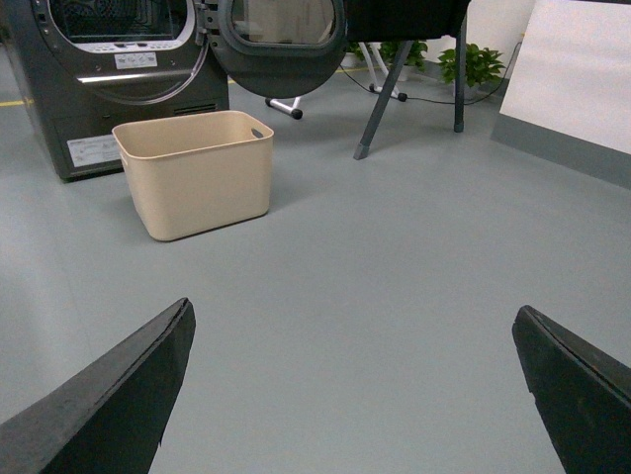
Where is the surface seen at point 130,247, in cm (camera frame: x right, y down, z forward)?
(-47.0, 2.8, 99.7)

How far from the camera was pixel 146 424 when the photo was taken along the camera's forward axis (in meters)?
0.08

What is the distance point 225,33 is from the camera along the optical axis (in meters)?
1.24

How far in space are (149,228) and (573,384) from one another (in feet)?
3.43

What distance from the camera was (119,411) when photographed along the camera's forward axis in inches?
2.70

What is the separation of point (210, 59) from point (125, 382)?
1411 millimetres

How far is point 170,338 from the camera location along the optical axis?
0.09m

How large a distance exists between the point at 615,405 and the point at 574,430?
0.043 feet

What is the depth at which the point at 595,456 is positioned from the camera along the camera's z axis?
0.07m

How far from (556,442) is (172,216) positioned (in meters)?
1.00

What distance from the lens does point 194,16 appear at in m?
1.25

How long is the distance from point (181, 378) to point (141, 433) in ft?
0.06

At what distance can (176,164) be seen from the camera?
0.94 meters

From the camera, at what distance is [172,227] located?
1.01 m

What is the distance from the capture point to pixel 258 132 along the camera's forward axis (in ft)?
3.83

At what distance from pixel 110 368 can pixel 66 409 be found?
1.0 cm

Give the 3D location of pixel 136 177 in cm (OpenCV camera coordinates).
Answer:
(-42.3, -14.0, 93.2)

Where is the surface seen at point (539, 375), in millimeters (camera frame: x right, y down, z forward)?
(50, 31, 88)
